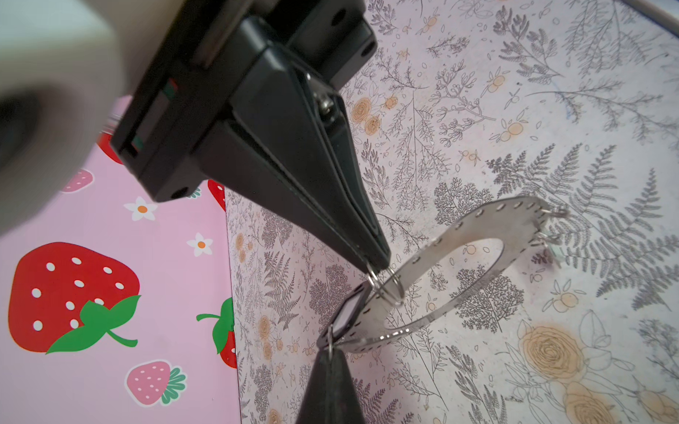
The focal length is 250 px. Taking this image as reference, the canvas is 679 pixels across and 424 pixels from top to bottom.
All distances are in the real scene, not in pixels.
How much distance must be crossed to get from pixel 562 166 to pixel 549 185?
0.018 metres

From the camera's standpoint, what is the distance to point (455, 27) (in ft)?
1.067

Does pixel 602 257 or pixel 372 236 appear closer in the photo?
pixel 372 236

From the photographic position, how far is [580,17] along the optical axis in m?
0.243

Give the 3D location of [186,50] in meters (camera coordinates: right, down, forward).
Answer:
(-0.047, -0.046, 0.075)

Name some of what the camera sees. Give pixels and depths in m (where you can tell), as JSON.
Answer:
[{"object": "floral-print tabletop", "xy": [562, 103], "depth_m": 0.238}, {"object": "large flat silvery metal keyring", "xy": [497, 221]}]

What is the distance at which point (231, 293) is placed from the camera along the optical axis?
0.612 metres

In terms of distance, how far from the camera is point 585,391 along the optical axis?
0.190m

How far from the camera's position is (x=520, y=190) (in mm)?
245

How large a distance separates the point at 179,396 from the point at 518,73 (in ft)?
2.276

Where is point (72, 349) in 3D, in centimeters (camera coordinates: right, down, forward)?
(-43.9, 21.0, 38.0)

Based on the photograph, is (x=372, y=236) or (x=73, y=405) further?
(x=73, y=405)

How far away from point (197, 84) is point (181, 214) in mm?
663

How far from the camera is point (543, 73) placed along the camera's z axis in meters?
0.252

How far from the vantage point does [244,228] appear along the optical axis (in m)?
0.593

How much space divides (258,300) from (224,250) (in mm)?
228

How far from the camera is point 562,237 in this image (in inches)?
8.57

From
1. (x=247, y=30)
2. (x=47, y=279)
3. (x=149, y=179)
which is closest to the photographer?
(x=247, y=30)
